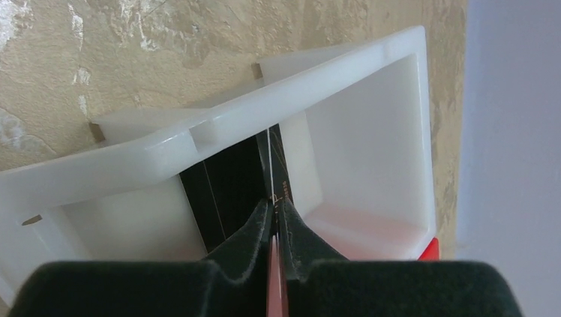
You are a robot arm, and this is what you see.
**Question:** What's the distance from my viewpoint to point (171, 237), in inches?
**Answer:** 6.3

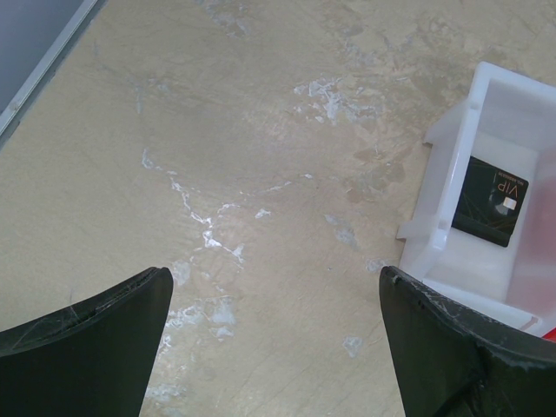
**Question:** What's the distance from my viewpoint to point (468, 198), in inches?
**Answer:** 12.7

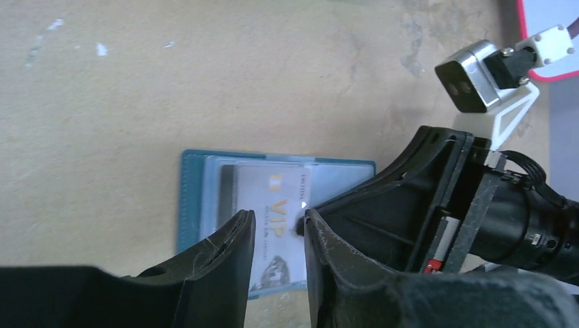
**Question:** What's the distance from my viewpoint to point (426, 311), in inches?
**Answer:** 1.2

